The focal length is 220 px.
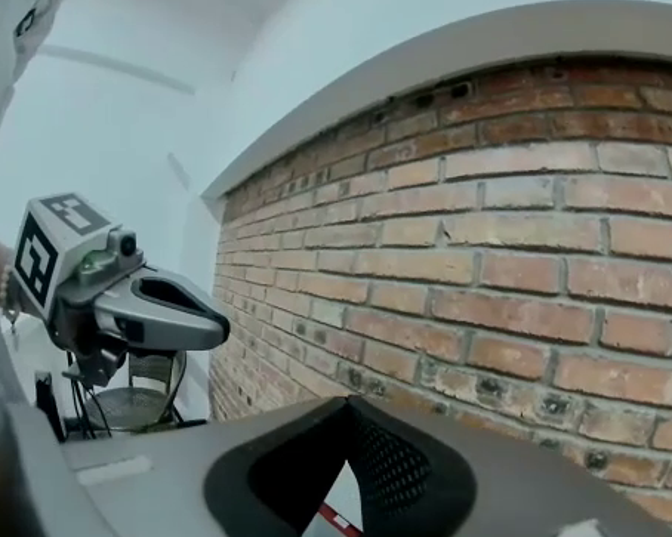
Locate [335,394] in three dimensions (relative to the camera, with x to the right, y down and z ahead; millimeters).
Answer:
(-4, 280, 451)

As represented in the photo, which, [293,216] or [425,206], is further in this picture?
[293,216]

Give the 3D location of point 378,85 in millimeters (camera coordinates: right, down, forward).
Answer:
(78, -368, 377)

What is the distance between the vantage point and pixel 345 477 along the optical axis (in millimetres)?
380

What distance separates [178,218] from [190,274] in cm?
32.1

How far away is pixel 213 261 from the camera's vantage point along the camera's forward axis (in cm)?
121.4

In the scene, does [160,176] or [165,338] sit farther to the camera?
[160,176]

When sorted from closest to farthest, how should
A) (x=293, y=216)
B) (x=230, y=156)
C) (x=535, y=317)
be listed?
(x=535, y=317)
(x=293, y=216)
(x=230, y=156)

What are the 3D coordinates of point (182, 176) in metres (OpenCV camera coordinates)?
(-0.880, -0.539, 1.121)

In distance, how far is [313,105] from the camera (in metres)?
0.46

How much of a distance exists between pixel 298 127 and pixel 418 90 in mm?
313

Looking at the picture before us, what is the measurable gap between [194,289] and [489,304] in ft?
1.21

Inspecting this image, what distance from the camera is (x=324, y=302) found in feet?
1.70

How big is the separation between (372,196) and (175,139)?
1.35 m

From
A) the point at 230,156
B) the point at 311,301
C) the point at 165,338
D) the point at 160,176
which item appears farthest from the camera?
the point at 160,176

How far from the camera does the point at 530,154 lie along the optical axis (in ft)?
0.83

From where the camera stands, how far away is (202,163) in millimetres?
1162

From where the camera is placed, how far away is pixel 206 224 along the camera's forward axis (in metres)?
1.20

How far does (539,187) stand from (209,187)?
4.066ft

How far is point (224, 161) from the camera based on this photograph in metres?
0.85

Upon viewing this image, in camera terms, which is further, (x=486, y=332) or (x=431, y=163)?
(x=431, y=163)

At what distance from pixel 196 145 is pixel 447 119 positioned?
1.39m

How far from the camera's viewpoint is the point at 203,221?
3.890ft
